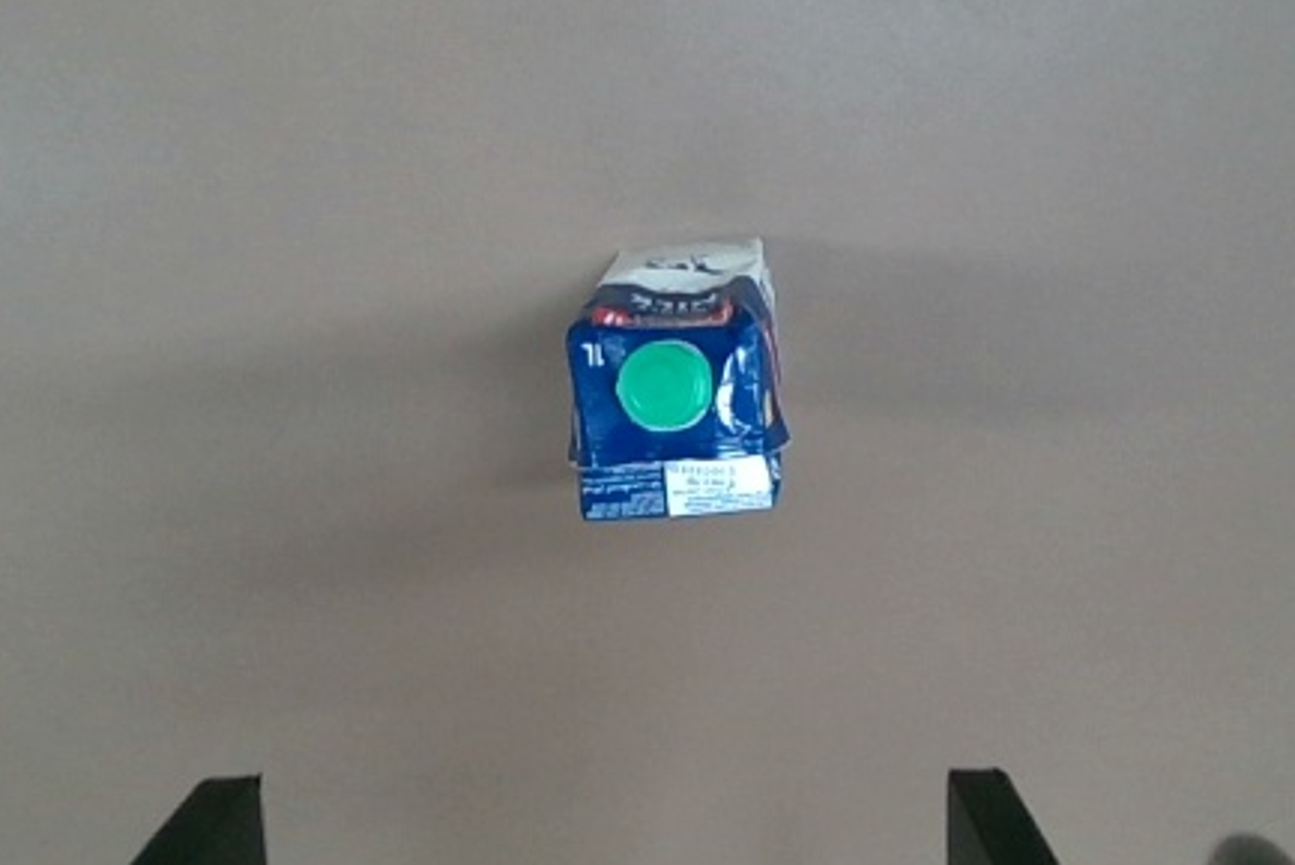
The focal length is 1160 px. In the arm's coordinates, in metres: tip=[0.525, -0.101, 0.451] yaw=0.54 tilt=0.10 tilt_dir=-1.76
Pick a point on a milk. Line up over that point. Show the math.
Milk: at (677, 411)
Where the gripper would land: (690, 407)
Gap right in the picture ~ -0.005 m
Gap up in the picture ~ -0.002 m
Picture right, in the arm's axes = (cos(yaw), sin(yaw)) = (cos(0.54), sin(0.54)) = (0.858, 0.514)
Picture up, in the arm's axes = (-sin(yaw), cos(yaw)) = (-0.514, 0.858)
Move = gap right * picture right + gap up * picture up = -0.005 * (0.858, 0.514) + (-0.002) * (-0.514, 0.858) = (-0.003, -0.004) m
Target = tip + move = (0.525, -0.101) + (-0.003, -0.004) = (0.522, -0.105) m
Length of the move = sqrt((-0.003)**2 + (-0.004)**2) = 0.005 m
Lined up to begin with (within 0.02 m)? 0.005 < 0.02, so yes
